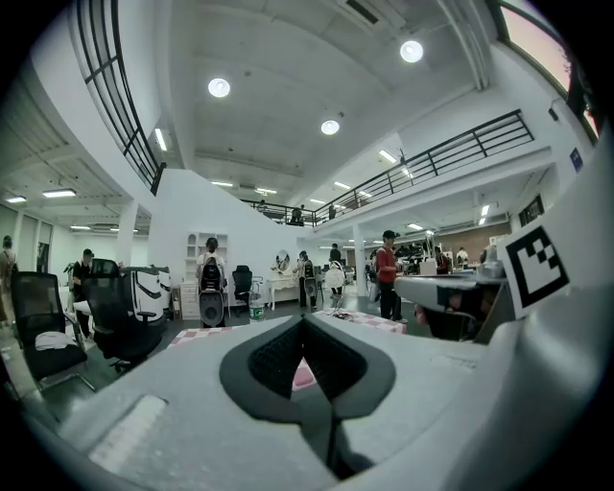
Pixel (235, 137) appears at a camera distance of 453 cm.
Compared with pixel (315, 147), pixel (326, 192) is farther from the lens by 301 cm.
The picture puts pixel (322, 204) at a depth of 994 cm.
